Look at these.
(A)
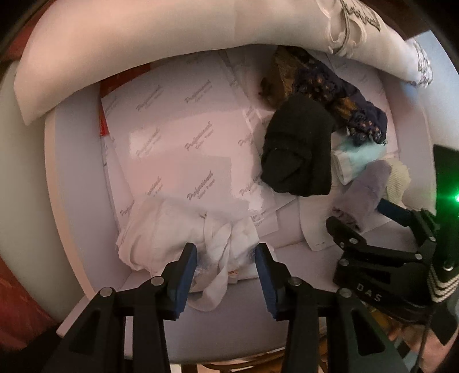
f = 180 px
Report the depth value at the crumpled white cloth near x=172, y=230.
129 millimetres
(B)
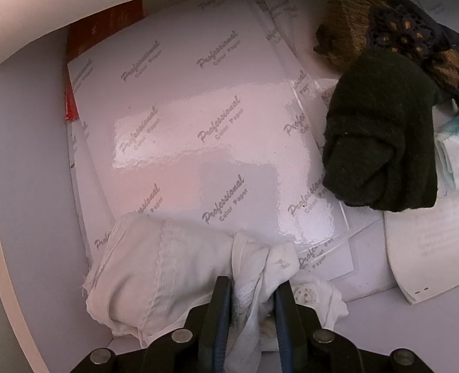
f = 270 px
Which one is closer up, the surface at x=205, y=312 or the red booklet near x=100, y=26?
The surface at x=205, y=312
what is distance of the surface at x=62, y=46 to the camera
162 millimetres
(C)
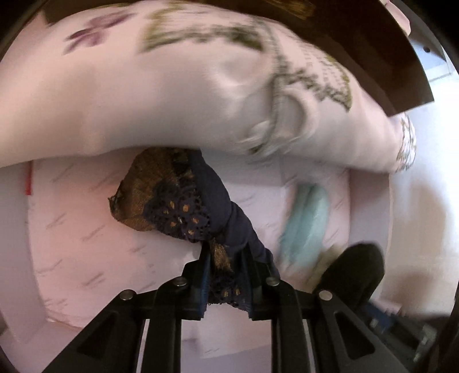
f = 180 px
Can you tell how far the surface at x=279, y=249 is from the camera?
192 millimetres
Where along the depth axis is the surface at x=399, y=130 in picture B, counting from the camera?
106 millimetres
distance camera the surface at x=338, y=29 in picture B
135 millimetres
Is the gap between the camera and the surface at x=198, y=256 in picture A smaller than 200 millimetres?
Yes
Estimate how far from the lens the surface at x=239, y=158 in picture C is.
179 millimetres
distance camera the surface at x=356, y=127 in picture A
127 millimetres
